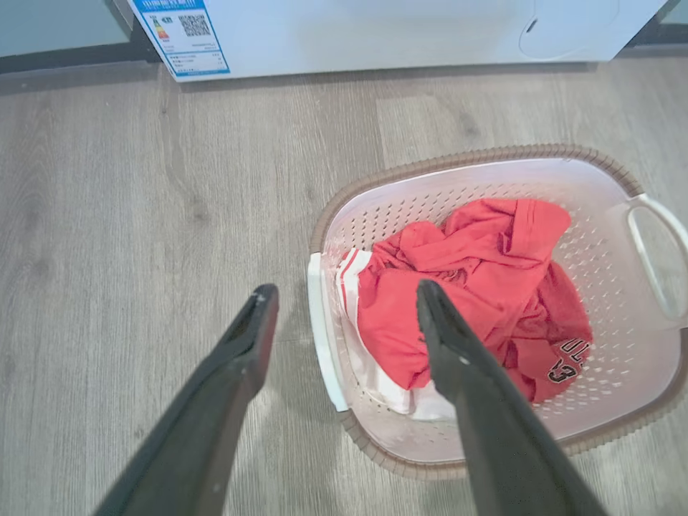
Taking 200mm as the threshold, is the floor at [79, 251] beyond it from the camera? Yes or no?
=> yes
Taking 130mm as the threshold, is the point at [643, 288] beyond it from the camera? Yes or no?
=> yes
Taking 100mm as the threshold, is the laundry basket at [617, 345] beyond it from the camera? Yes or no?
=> yes
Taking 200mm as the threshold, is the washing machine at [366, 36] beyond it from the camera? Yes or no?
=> yes
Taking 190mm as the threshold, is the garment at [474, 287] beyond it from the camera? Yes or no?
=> yes
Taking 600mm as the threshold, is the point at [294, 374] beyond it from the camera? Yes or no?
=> no
